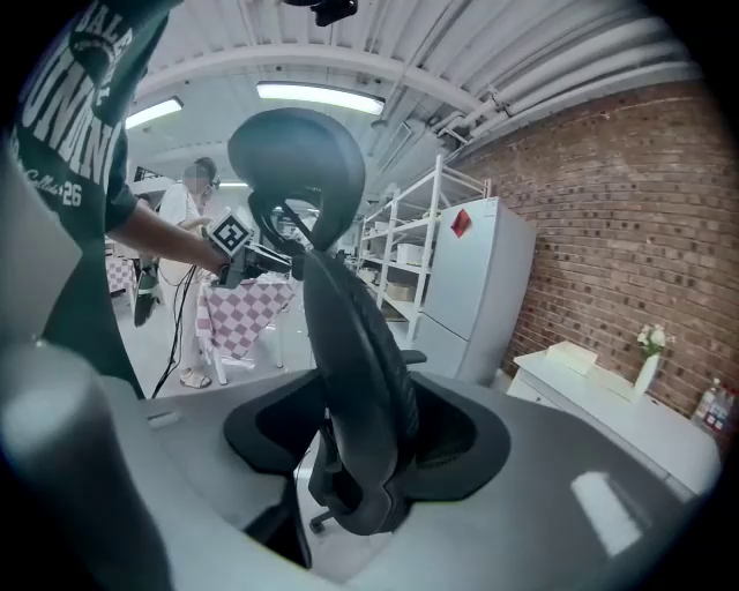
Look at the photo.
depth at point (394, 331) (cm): 217.5
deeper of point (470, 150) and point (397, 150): point (397, 150)
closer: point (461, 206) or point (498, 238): point (498, 238)
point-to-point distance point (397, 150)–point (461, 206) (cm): 168.9
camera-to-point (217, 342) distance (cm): 94.9
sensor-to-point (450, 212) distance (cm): 116.0
